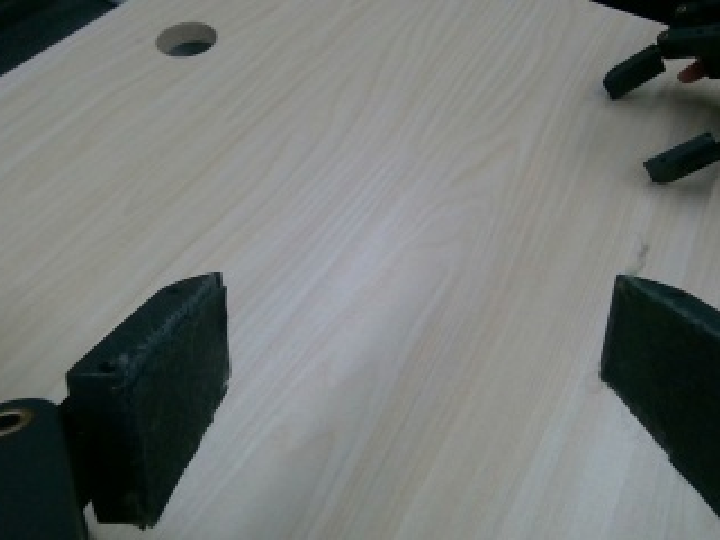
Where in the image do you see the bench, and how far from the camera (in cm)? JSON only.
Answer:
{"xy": [370, 192], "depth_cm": 31.9}

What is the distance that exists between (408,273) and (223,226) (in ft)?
0.384

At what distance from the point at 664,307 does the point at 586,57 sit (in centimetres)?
39.7

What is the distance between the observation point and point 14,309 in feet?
0.893

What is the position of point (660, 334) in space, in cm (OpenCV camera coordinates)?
(5.1, 1.1, 8.1)

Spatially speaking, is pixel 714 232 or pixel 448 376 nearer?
pixel 448 376

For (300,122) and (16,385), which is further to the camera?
(300,122)

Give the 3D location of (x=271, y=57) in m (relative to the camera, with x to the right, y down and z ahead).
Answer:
(-0.072, -0.172, 0.396)

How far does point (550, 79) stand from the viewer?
38.6cm

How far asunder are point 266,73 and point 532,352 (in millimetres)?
288

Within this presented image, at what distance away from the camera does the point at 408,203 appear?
31.4 centimetres

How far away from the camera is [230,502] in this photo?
22.0cm

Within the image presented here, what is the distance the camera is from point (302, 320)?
0.269 metres

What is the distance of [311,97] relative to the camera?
1.213ft

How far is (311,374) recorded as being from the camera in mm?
253

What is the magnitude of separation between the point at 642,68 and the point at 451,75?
0.459ft

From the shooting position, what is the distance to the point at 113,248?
294mm

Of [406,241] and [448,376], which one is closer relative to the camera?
[448,376]
